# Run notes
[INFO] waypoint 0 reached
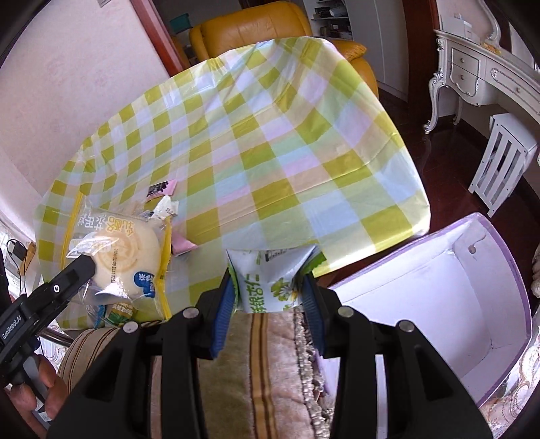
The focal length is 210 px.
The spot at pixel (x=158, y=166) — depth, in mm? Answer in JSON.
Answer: {"value_mm": 461}
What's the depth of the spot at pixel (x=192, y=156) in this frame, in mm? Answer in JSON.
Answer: {"value_mm": 427}
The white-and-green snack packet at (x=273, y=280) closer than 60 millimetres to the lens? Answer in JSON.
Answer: {"value": false}
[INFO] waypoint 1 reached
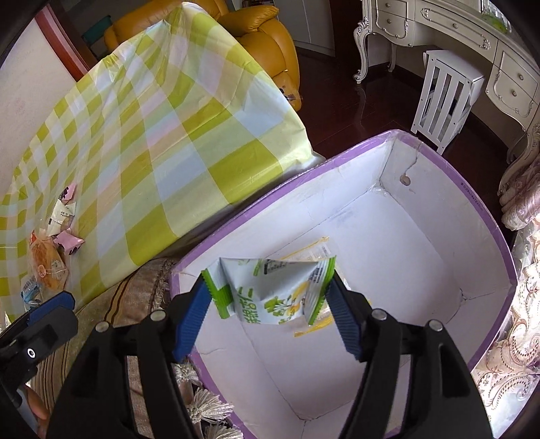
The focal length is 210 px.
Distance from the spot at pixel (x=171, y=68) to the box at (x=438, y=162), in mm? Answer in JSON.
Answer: {"value_mm": 434}
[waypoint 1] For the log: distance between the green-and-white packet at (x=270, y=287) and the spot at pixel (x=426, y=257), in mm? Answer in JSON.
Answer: {"value_mm": 263}
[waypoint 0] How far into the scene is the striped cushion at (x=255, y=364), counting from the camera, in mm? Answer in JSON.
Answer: {"value_mm": 146}
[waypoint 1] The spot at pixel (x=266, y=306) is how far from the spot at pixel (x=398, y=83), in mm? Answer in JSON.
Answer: {"value_mm": 1767}
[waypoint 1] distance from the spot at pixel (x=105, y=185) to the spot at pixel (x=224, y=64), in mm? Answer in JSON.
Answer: {"value_mm": 239}
